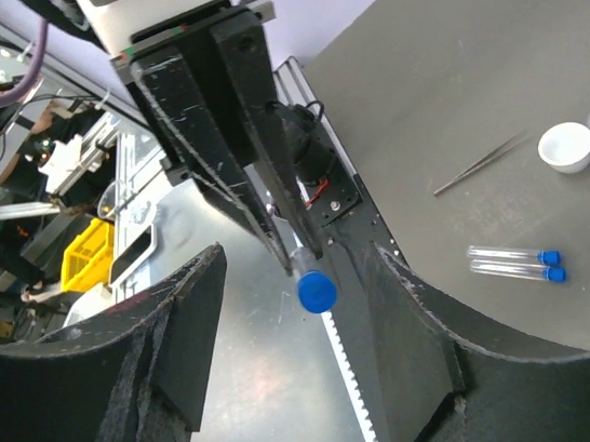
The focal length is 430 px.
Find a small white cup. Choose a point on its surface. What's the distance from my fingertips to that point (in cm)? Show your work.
Where the fingertips would meet: pixel (295, 252), depth ~ 14.9 cm
Small white cup: pixel (566, 145), depth ~ 40.8 cm
Ahead = object depth - fingertip depth = 40.8 - 14.9 = 25.9 cm
Right of the fingertips ~ 25.7 cm
Down from the fingertips ~ -6.8 cm
Distance = sqrt(ahead**2 + right**2 + down**2) = sqrt(25.9**2 + 25.7**2 + (-6.8)**2) = 37.1 cm
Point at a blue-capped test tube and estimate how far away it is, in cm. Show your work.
Location: (527, 255)
Opposite edges: (467, 252), (560, 257)
Apparent size = sqrt((560 - 467)**2 + (257 - 252)**2) = 93 px
True size ~ 8.9 cm
Depth = focal length * true size / apparent size = 430 * 8.9 / 93 = 41.2 cm
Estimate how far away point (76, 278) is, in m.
2.621
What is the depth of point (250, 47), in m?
0.187
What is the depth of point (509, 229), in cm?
44.0
